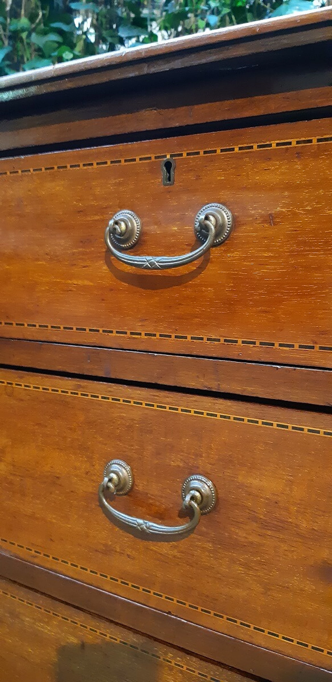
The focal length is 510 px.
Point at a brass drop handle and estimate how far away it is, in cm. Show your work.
Position in the image: (203, 230)
Edges: (106, 245), (231, 228)
Size in pixels = sqrt((231 - 106)**2 + (245 - 228)**2) = 126 px
Actual size ~ 11.5 cm
Depth = focal length * actual size / size in pixels = 510 * 11.5 / 126 = 46.5 cm
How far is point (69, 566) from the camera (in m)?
0.589
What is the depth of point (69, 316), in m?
0.548
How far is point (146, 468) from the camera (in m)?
0.522
